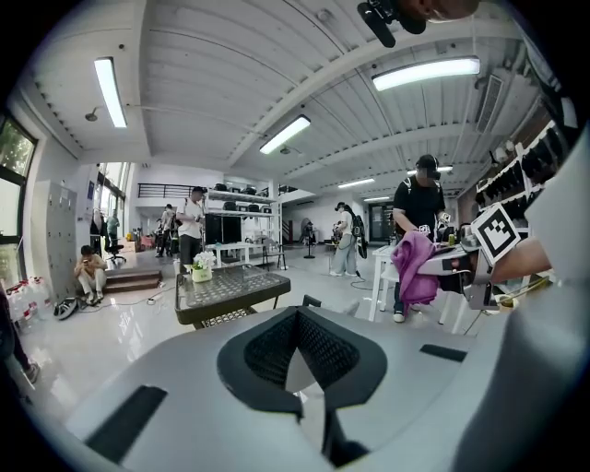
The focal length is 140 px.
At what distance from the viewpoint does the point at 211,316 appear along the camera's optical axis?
1.666 feet

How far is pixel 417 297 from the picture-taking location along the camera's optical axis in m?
0.193

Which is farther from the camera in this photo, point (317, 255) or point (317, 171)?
point (317, 255)

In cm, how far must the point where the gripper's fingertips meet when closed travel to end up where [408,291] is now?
23.1

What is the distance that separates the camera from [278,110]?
1.640m

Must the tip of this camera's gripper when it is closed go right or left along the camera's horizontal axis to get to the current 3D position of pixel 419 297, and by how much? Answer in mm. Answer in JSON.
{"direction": "right", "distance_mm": 218}

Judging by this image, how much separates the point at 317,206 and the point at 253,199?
9.798 feet

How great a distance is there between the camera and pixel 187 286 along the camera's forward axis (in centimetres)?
68.3

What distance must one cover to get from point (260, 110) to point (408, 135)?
281.9cm

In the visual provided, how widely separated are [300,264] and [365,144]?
11.671ft

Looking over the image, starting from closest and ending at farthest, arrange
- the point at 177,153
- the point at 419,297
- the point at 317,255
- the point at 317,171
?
the point at 419,297, the point at 177,153, the point at 317,171, the point at 317,255

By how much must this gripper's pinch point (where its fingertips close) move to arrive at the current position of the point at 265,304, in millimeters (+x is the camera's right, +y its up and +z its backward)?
(-409, -895, -1716)

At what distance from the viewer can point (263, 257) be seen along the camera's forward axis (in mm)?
3348

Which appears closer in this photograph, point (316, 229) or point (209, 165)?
point (209, 165)

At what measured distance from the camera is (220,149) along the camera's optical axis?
2752mm

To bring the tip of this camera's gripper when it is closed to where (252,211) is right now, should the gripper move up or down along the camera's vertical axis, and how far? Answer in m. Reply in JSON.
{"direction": "up", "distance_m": 0.716}

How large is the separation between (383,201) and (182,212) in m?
6.947

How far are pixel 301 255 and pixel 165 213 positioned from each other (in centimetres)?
485.0

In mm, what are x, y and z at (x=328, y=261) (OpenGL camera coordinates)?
(1078, -766, -4313)

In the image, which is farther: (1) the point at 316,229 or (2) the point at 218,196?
(1) the point at 316,229

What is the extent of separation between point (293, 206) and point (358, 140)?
3835mm

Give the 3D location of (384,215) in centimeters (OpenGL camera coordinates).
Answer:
(398.7, 97.4, -550.6)

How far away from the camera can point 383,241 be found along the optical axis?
5587 millimetres

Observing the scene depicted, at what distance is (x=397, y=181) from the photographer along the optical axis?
4.379 m

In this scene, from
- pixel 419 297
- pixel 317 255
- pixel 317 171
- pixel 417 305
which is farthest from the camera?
pixel 317 255

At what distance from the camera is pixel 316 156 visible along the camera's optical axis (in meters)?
3.350

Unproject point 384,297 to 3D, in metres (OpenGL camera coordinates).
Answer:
(1.085, -0.724, -1.433)
